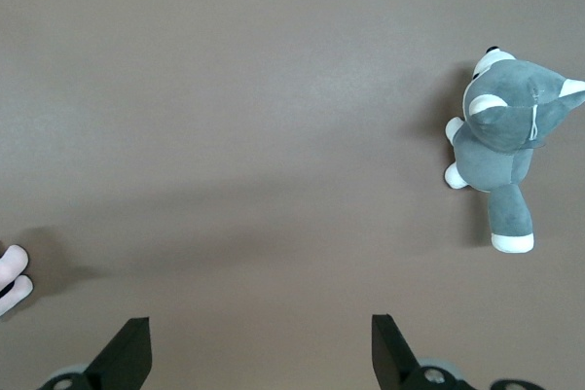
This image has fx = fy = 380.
I'm aiming for the toy located at (516, 100): left or right from here? -> Right.
what is distance of the toy located at (516, 100) to the camera
Roughly is fine. -> Around 44 cm.
Using the camera on my hand, how far up or down is the toy located at (516, 100) from where I point? Roughly is fine. -> 13 cm up.
